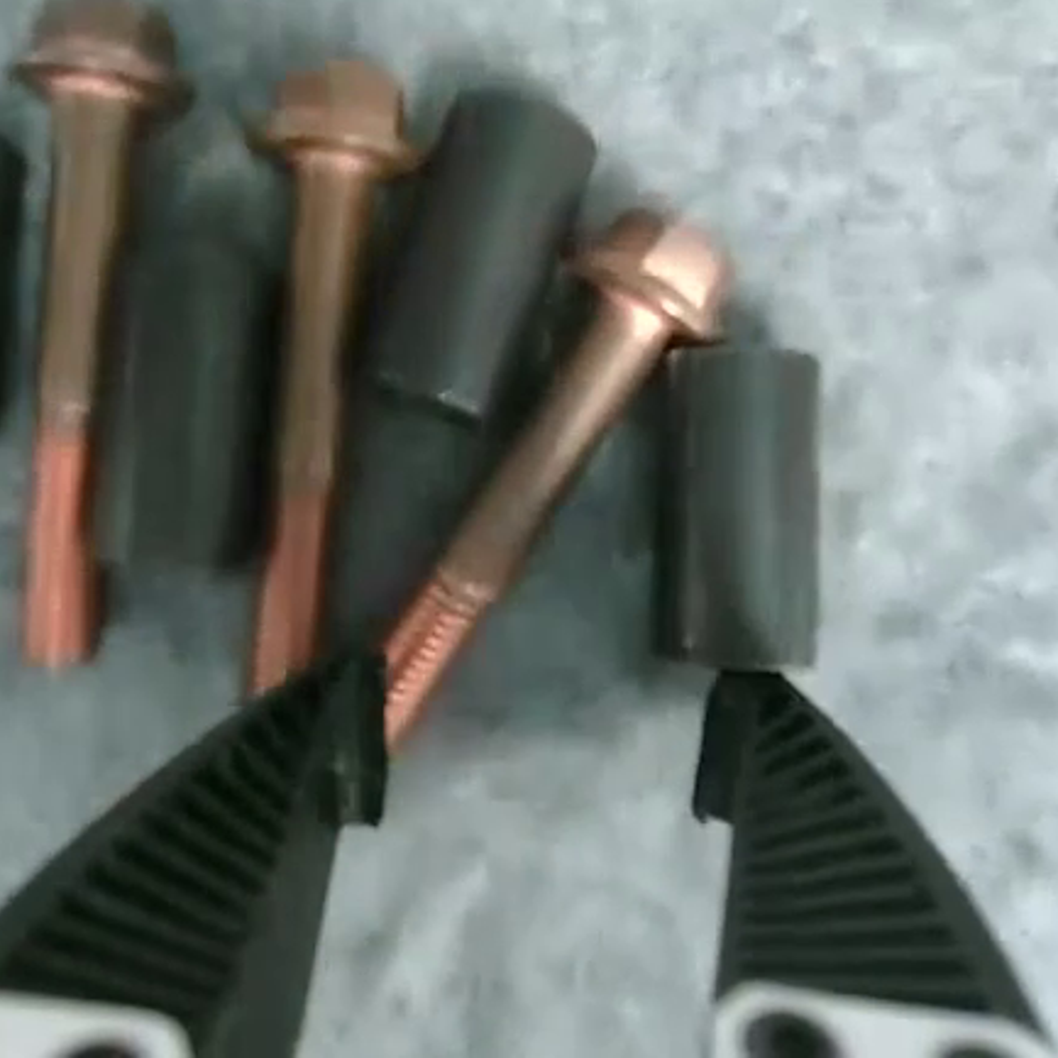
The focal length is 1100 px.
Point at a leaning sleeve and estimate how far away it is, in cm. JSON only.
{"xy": [480, 228], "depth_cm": 11.6}
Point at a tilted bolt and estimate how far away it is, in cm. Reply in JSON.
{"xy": [565, 436], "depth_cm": 12.0}
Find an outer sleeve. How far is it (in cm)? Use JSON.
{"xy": [736, 509], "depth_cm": 11.4}
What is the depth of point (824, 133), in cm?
13.0
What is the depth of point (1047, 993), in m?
0.124
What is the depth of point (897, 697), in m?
0.126
